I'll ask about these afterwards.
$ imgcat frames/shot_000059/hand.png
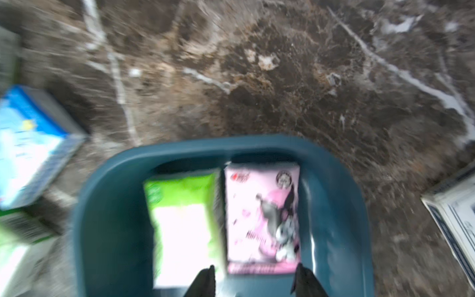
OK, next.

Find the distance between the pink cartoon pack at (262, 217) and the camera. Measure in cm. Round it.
Looks like 15 centimetres.
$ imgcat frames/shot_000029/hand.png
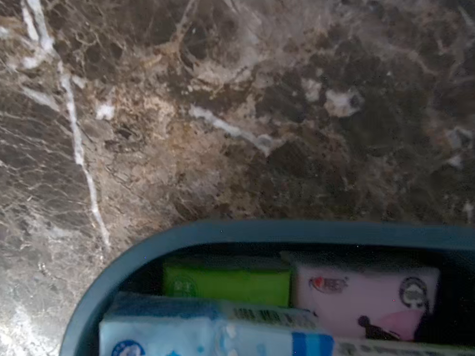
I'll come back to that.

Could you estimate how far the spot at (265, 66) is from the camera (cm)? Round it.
I'd say 16 centimetres.
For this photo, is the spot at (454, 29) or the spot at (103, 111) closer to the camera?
the spot at (103, 111)
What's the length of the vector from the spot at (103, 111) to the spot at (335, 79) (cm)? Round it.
~11 centimetres
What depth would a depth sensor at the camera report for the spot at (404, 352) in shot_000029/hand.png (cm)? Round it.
It's roughly 11 centimetres from the lens.
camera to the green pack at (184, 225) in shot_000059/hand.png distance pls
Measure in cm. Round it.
It's about 15 centimetres away.
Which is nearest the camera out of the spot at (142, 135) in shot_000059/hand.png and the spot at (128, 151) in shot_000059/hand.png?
That would be the spot at (128, 151) in shot_000059/hand.png.
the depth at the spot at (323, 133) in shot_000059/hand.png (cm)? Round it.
18 centimetres.
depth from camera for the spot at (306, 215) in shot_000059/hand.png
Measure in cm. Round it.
I'd estimate 18 centimetres.
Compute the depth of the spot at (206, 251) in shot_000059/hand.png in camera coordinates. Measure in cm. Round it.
Depth: 16 centimetres.
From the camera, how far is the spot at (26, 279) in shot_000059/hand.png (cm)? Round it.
Close to 20 centimetres.
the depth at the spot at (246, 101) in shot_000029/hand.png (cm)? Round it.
Close to 16 centimetres.
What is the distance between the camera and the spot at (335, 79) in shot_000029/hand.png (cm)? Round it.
16 centimetres, roughly.
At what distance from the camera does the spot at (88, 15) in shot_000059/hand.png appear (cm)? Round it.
About 19 centimetres.
